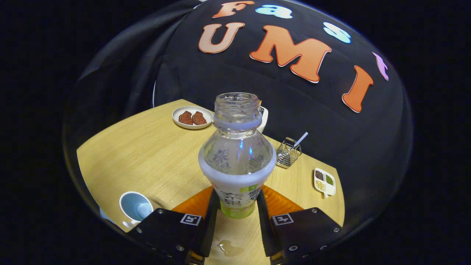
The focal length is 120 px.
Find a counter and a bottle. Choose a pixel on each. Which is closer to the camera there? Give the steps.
Counter: at (154, 154), depth ≈ 32.1 cm
Bottle: at (237, 154), depth ≈ 7.7 cm
Depths: 7.7 < 32.1
Closer: bottle
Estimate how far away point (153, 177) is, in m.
0.252
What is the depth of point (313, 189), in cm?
35.5
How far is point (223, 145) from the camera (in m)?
0.079
